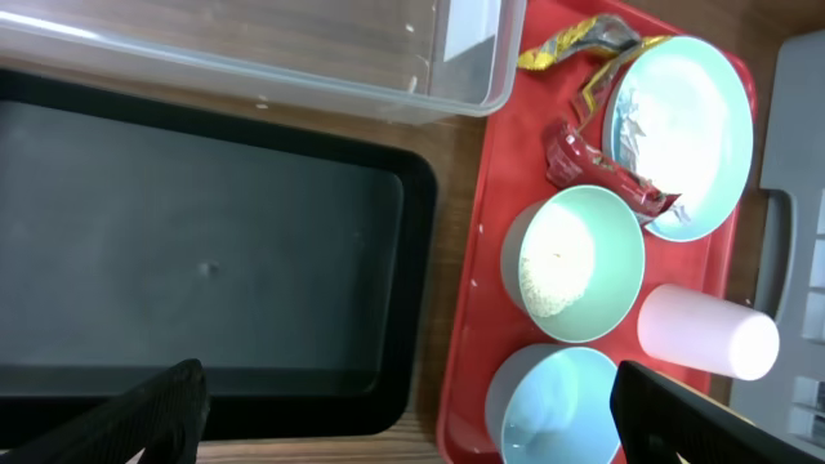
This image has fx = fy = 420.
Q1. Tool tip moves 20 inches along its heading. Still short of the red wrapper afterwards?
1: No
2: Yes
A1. 1

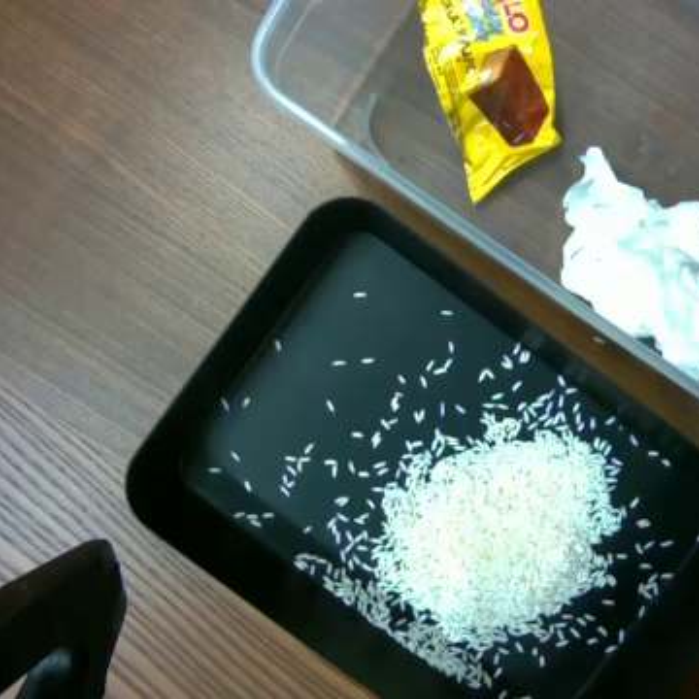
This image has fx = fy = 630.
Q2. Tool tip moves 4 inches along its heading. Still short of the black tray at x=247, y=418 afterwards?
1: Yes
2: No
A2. 1

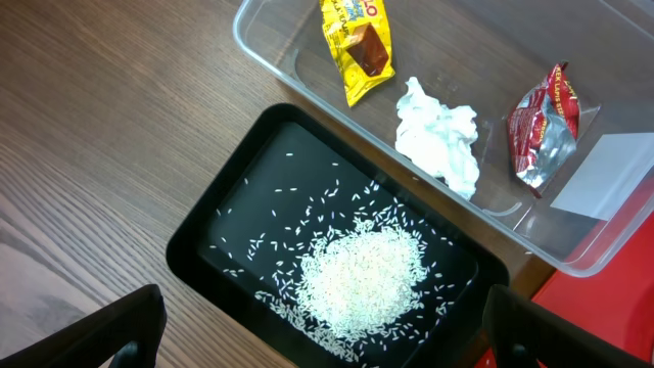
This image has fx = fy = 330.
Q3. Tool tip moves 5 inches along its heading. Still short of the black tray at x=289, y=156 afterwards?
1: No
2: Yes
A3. 2

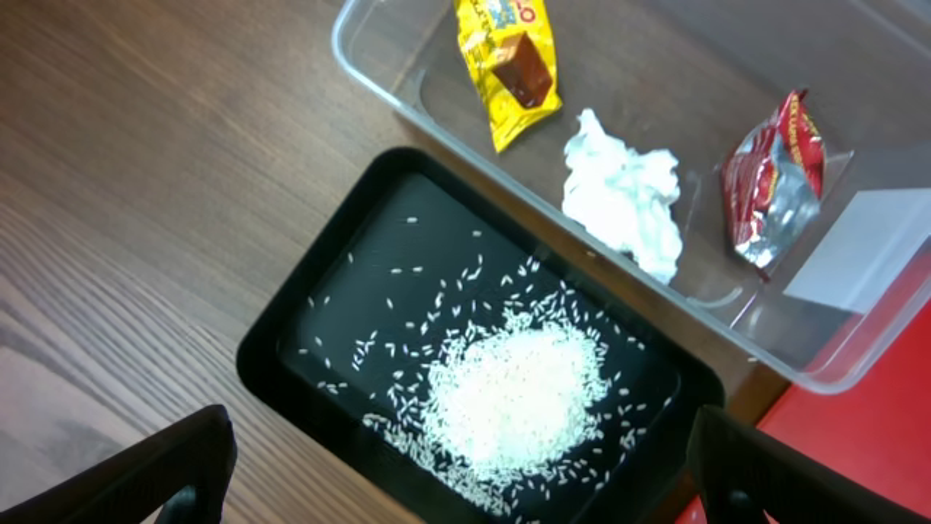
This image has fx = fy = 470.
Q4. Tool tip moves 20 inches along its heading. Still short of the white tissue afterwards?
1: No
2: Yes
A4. 1

